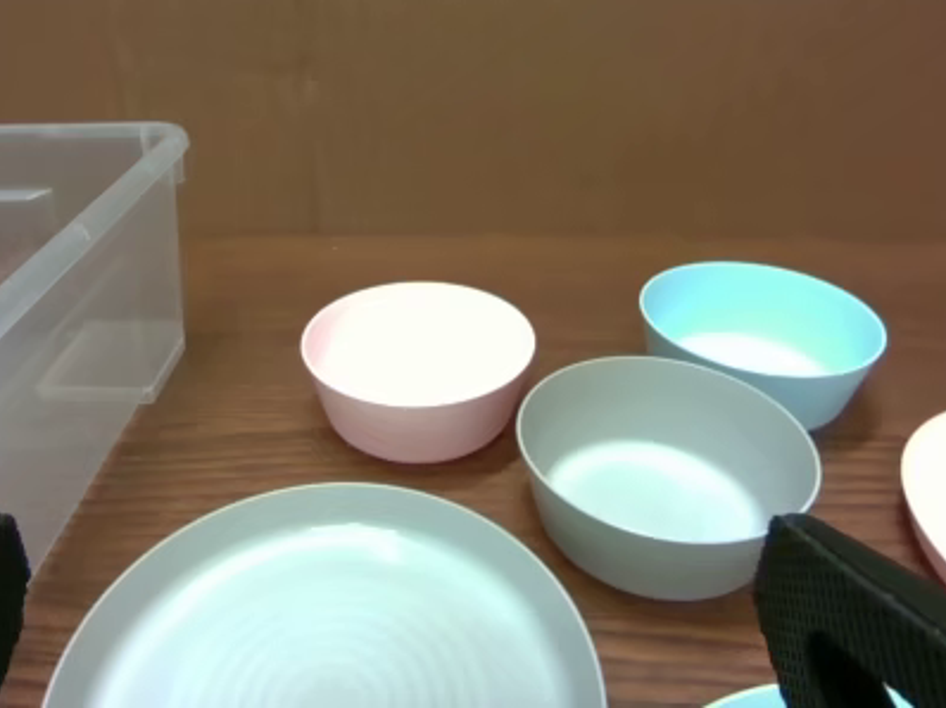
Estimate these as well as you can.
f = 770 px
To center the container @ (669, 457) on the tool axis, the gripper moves 13.8 centimetres to the right and 16.3 centimetres down.
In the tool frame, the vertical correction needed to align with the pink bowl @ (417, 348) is 15.2 centimetres down.
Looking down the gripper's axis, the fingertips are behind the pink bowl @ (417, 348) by 31.9 centimetres.
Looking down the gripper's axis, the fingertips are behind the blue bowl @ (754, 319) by 33.4 centimetres.
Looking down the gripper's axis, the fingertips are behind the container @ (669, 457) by 23.2 centimetres.
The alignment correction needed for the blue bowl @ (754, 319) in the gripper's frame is 21.9 centimetres to the right and 14.1 centimetres down.
